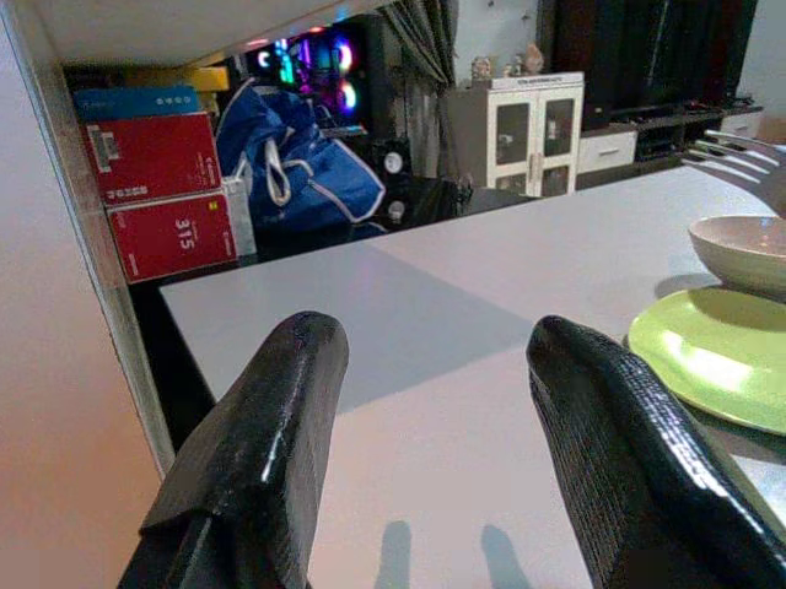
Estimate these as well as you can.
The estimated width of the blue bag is 253 millimetres.
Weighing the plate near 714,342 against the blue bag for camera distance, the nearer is the plate.
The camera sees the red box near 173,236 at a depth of 679 millimetres.
